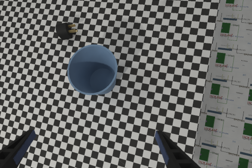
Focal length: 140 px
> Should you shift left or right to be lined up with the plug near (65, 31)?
Pretty sure it's left.
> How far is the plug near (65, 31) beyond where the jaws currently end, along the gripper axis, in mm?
261 millimeters more.
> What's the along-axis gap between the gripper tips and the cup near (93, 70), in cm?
21.9 centimeters along the approach axis.
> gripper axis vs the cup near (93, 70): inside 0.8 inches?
no
